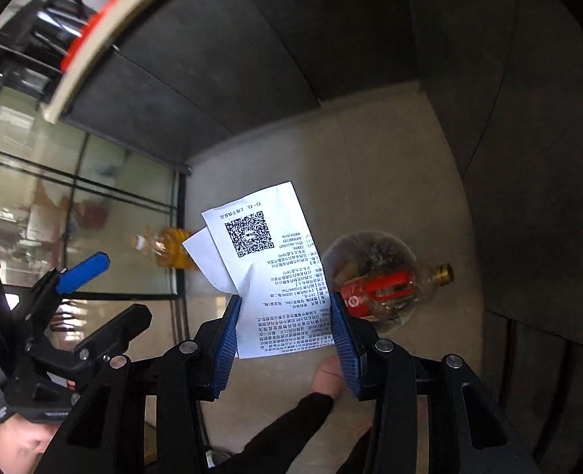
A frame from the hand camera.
**How far from the camera would you say the surface at [278, 403] is in cm? No need to be exact. Don't use digits.**
Seventy-one centimetres.

**If you measured from the camera, would the surface at [240, 438] or the surface at [338, 395] be closer?**
The surface at [338, 395].

**How far apart are the surface at [411, 329] and the surface at [449, 252] in real space, point to point in cm? No need to be exact. Don't use digits.**
Twenty-three centimetres.

**Estimate the camera's range to the surface at [381, 73]. Answer in cm. No need to be exact. Don't use digits.**
Fifty-five centimetres.

**which is deeper the surface at [463, 142] or the surface at [411, 329]**
The surface at [411, 329].

**Report the depth value at the surface at [449, 252]. Answer in cm. No need to be exact. Don't use digits.**
Fifty-four centimetres.

**What is the true 3D distance from the surface at [338, 395] to the surface at [278, 403] in cm? No need to be exact. Don't use digits.**
Twenty-three centimetres.

